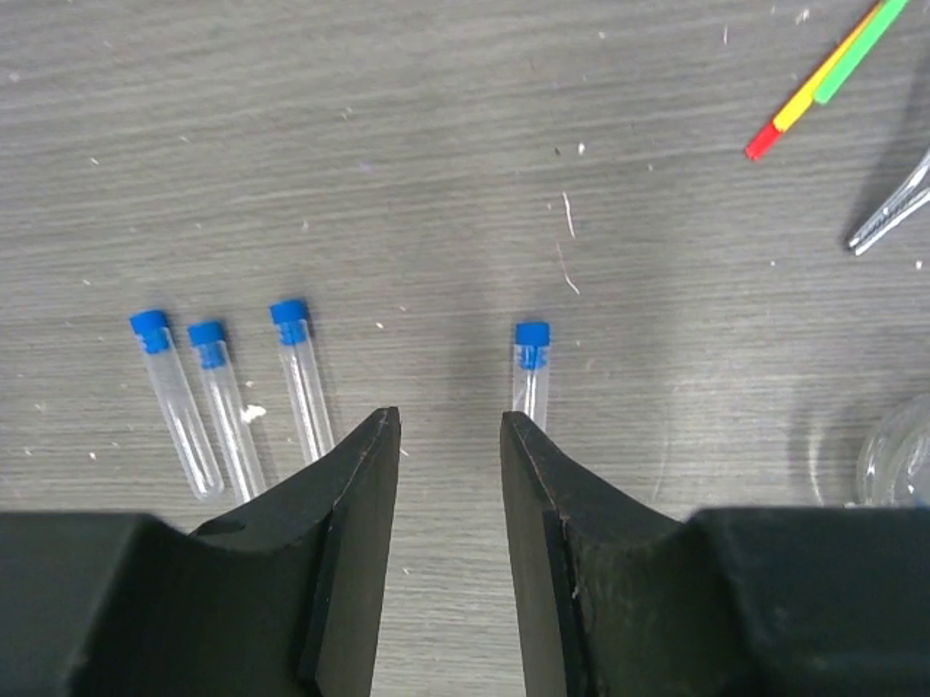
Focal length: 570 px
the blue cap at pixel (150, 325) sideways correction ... left: 5.0in
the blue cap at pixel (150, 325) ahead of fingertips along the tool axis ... 3.1in
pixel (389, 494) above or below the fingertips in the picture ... below
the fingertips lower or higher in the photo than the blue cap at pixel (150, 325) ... lower
